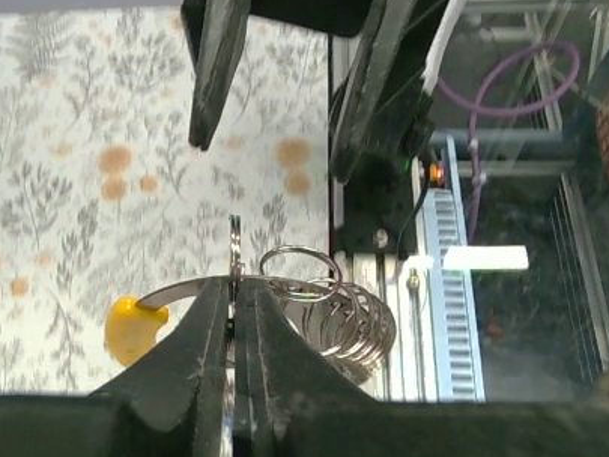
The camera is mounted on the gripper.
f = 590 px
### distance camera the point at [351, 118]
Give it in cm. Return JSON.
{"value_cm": 13.7}

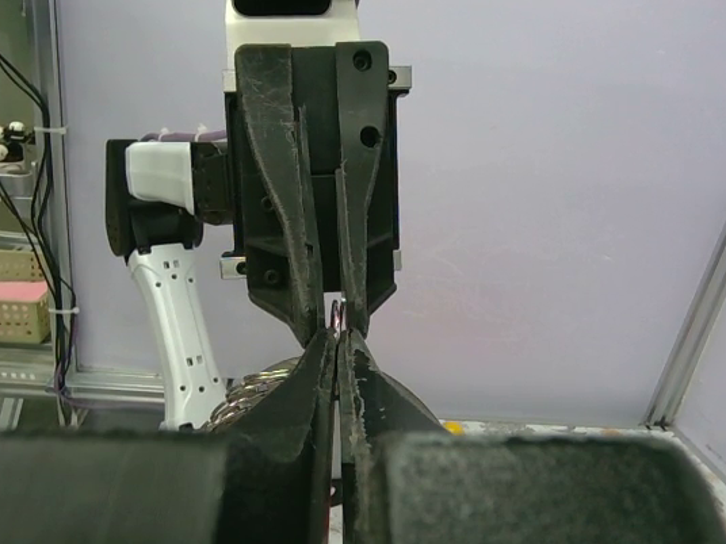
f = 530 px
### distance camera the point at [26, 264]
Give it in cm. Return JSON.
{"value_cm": 104.7}

